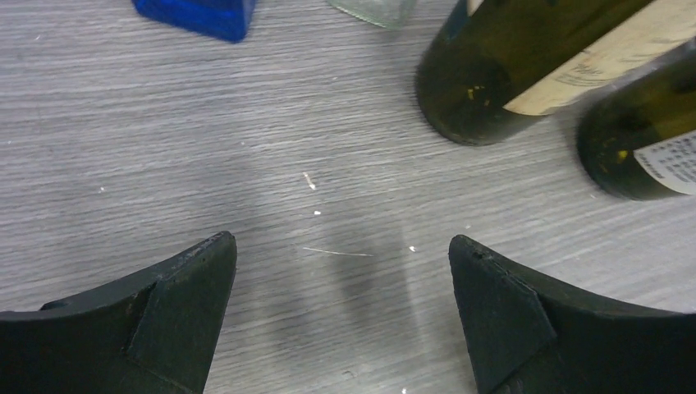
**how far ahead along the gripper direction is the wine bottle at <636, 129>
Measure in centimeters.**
Roughly 7.0 cm.

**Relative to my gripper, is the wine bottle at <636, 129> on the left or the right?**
For the wine bottle at <636, 129>, it's right.

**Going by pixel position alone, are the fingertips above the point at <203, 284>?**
Yes.

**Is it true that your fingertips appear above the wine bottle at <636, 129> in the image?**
No.

